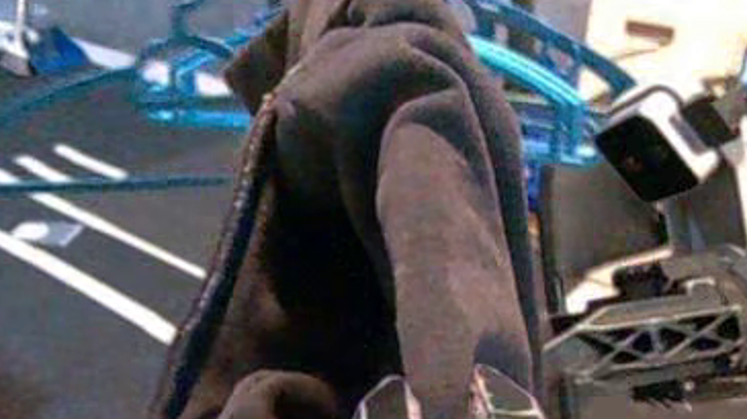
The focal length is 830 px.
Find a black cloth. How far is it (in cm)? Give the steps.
Location: (285, 340)
Edges: (222, 241), (536, 312)
Apparent size = √((536 - 222)² + (312 - 241)²) = 322 px
True size ≈ 5.4 cm
Depth = focal length × true size / apparent size = 830 × 5.4 / 322 = 13.9 cm
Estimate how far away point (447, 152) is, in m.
0.123
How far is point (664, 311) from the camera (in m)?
0.332
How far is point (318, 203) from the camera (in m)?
0.145
